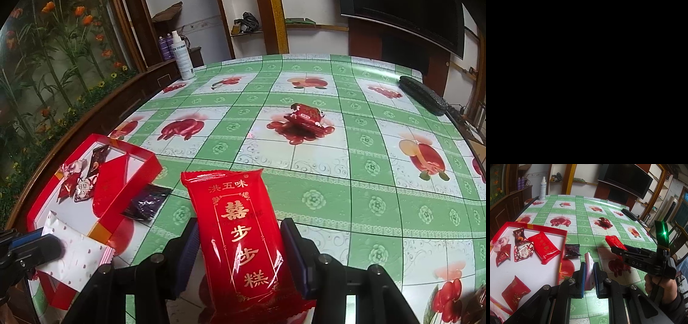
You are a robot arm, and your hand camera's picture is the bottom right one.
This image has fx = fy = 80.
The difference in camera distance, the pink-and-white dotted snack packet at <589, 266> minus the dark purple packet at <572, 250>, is -105 millimetres.
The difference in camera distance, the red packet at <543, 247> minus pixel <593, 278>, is 94 millimetres.
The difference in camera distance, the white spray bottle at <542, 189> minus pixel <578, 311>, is 261 millimetres.
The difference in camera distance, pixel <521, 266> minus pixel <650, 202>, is -1513 millimetres.
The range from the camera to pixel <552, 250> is 200 millimetres.
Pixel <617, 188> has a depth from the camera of 1369 millimetres.
